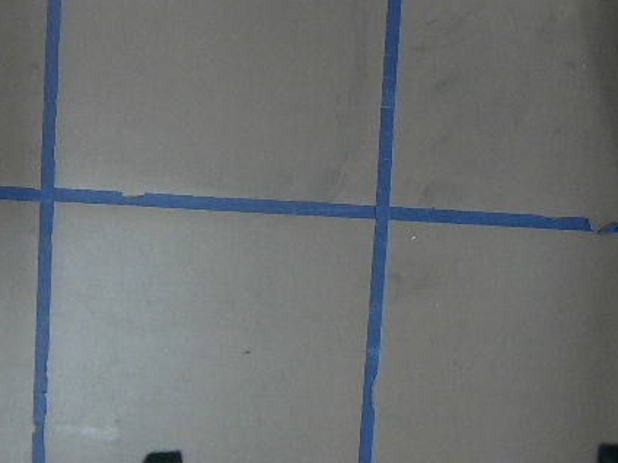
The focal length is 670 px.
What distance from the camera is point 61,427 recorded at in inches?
20.37

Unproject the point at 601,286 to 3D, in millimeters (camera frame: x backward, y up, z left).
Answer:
(-490, -41, -217)

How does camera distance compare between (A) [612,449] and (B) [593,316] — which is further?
(B) [593,316]

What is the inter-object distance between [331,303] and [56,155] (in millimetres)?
227

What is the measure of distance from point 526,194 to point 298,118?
0.577ft

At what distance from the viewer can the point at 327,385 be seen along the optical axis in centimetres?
50.6

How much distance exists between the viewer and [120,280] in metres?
0.504

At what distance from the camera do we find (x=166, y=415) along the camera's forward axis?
513mm

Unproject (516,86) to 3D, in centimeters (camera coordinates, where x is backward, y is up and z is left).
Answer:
(-47.8, 10.5, -15.0)

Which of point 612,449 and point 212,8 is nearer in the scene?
point 612,449

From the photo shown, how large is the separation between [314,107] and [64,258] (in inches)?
8.41

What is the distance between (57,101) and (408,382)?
32.9cm

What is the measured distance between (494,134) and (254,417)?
0.902 feet

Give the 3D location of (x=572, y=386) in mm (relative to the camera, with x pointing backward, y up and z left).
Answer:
(-499, -116, -197)

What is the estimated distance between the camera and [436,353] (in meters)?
0.500

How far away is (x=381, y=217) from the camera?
0.492 m

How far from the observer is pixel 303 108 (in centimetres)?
48.6

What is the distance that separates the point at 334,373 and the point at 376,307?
0.059 m

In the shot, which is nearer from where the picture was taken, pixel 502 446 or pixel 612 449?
pixel 612 449

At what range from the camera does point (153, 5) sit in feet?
1.581

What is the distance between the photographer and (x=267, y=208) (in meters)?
0.494
